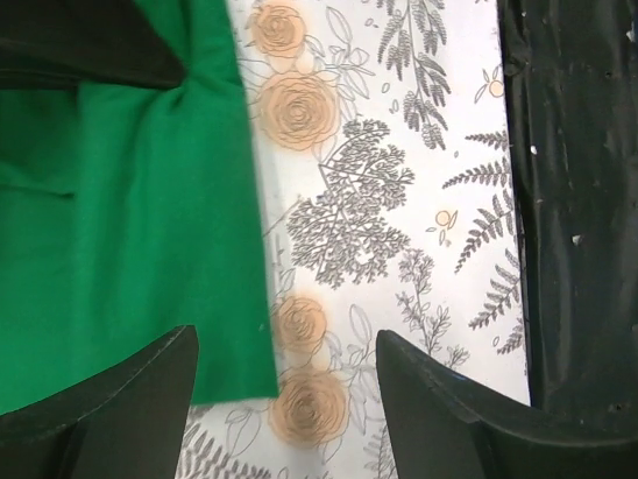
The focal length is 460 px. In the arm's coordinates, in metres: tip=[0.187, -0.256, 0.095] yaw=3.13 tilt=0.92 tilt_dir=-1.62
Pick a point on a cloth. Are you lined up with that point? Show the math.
Cloth: pixel (92, 212)
Spot straight below the gripper: (277, 327)
Offset right in the picture: about -0.086 m
Offset up in the picture: about 0.052 m
Picture right, in the arm's axes = (cos(yaw), sin(yaw)) = (cos(3.13), sin(3.13)) = (-1.000, 0.012)
Picture up, in the arm's axes = (-sin(yaw), cos(yaw)) = (-0.012, -1.000)
Move = offset right * picture right + offset up * picture up = -0.086 * (-1.000, 0.012) + 0.052 * (-0.012, -1.000) = (0.085, -0.053) m
New position = tip + move = (0.187, -0.256) + (0.085, -0.053) = (0.272, -0.309) m
Distance to move = sqrt(0.085^2 + (-0.053)^2) = 0.100 m
Lined up (within 0.02 m)? 0.100 >= 0.02, so no
